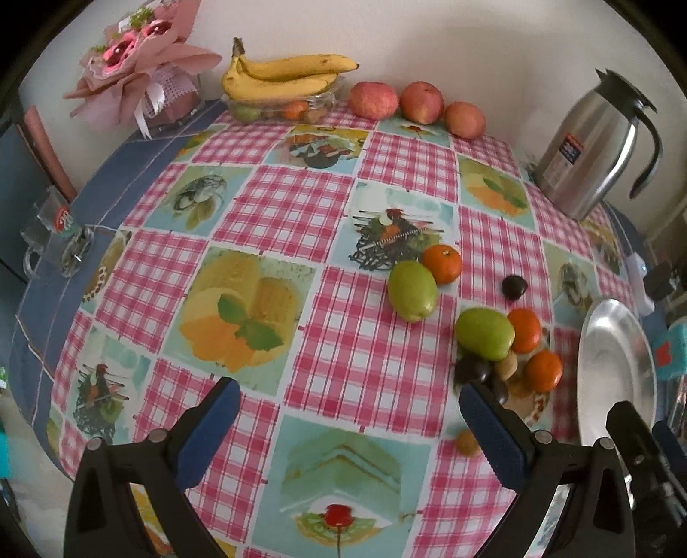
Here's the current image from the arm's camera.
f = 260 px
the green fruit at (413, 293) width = 4 centimeters.
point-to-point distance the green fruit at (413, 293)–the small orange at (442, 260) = 5 centimeters.
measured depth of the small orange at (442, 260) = 21 centimeters.
